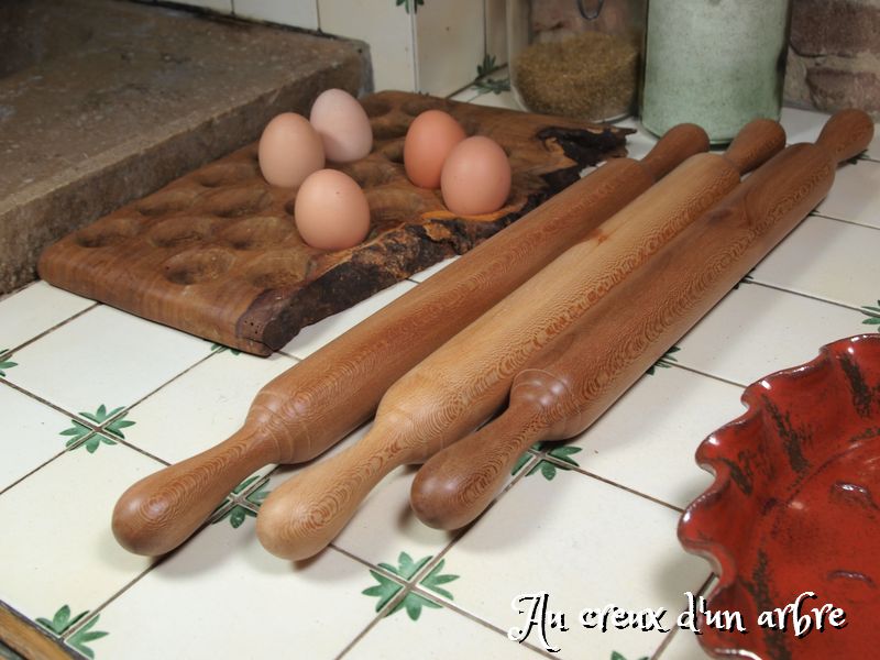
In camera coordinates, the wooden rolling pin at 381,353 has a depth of 86.9 cm.
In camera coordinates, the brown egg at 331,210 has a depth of 100.2 cm.
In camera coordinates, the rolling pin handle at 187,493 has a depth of 78.9 cm.
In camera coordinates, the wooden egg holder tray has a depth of 104.8 cm.
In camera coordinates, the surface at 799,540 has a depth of 73.5 cm.
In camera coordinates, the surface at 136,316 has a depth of 100.6 cm.
